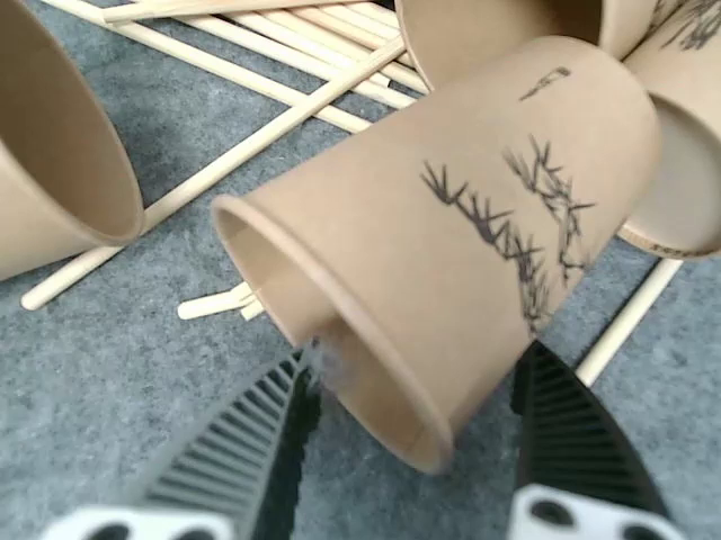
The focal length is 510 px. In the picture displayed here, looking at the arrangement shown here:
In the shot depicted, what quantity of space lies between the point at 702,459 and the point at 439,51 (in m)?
0.159

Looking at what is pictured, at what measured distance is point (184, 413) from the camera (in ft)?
0.495

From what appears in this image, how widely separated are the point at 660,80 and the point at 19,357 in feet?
0.626

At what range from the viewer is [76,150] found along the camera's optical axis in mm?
151

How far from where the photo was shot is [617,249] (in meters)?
0.176

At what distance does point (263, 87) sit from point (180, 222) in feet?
0.183

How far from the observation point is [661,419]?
158 mm

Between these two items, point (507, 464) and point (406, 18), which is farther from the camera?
point (406, 18)

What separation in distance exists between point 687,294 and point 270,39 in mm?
171

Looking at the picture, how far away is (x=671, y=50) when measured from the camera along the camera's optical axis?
12.4 centimetres

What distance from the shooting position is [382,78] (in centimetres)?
18.5

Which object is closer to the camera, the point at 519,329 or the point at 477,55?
the point at 519,329

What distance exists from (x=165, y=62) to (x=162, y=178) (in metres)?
0.045

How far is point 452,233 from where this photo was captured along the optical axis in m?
0.090

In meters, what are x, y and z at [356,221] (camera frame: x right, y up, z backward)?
(0.000, 0.008, -0.086)

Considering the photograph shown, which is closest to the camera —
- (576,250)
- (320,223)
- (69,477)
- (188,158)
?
(320,223)

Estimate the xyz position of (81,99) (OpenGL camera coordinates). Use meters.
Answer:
(-0.084, 0.052, -0.155)

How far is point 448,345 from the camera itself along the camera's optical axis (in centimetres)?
8.7

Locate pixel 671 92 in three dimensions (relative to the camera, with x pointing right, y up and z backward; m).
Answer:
(0.073, 0.042, -0.119)

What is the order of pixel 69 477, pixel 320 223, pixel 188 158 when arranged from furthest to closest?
pixel 188 158, pixel 69 477, pixel 320 223

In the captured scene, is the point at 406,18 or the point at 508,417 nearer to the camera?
the point at 508,417

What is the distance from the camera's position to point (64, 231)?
0.117 m

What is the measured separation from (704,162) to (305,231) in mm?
104
